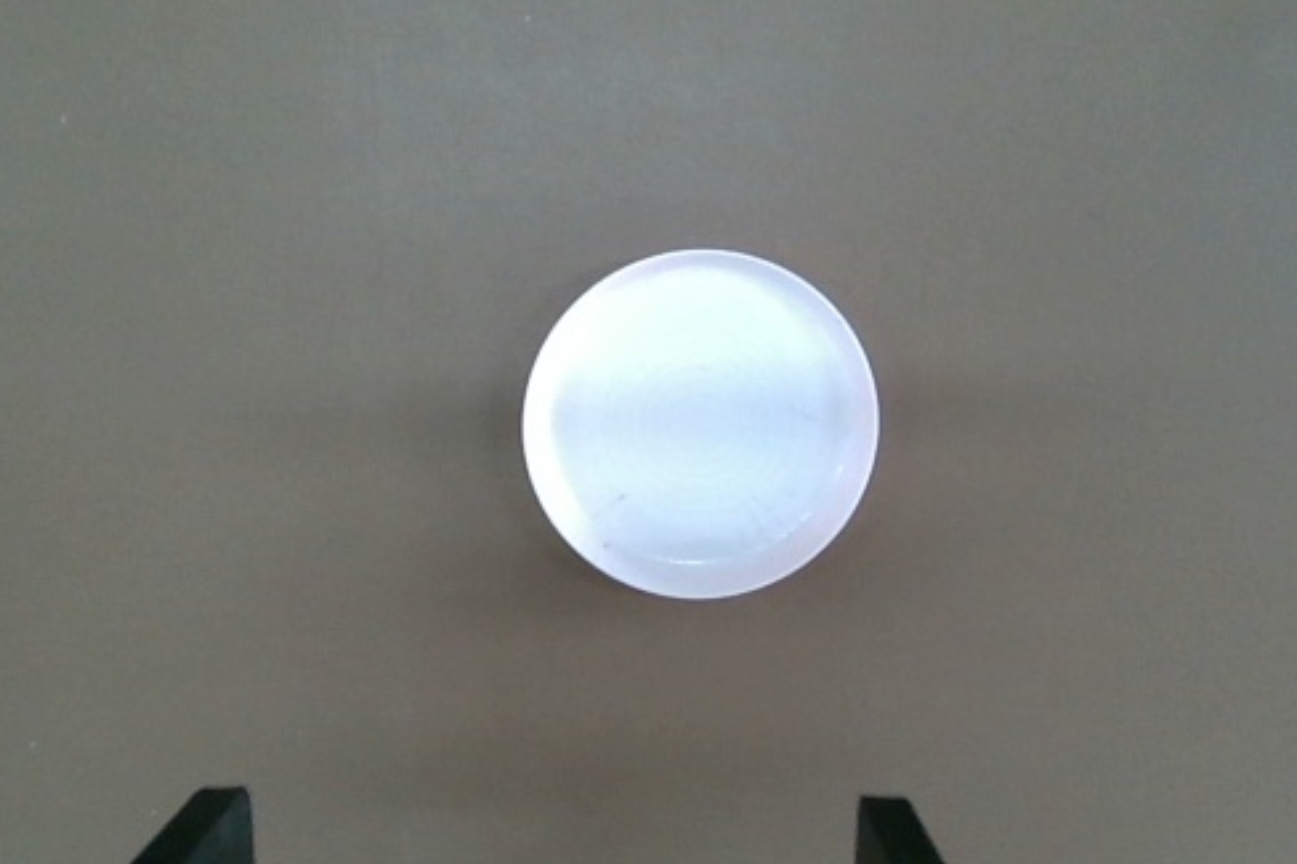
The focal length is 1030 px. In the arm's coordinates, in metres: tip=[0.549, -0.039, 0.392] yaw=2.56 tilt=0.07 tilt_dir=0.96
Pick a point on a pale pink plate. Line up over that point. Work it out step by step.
Pale pink plate: at (700, 424)
Where the gripper would land: (604, 426)
Gap right in the image ≈ 0.050 m
Gap up in the image ≈ 0.000 m
Image right, in the arm's axes = (cos(yaw), sin(yaw)) = (cos(2.56), sin(2.56)) = (-0.836, 0.549)
Image up, in the arm's axes = (-sin(yaw), cos(yaw)) = (-0.549, -0.836)
Move = gap right × image right + gap up × image up = 0.050 × (-0.836, 0.549) + 0.000 × (-0.549, -0.836) = (-0.042, 0.027) m
New position = tip + move = (0.549, -0.039) + (-0.042, 0.027) = (0.507, -0.012) m
Length of the move = √((-0.042)² + 0.027²) = 0.050 m
Lined up before the move (within 0.02 m)? 0.050 ≥ 0.02, so no
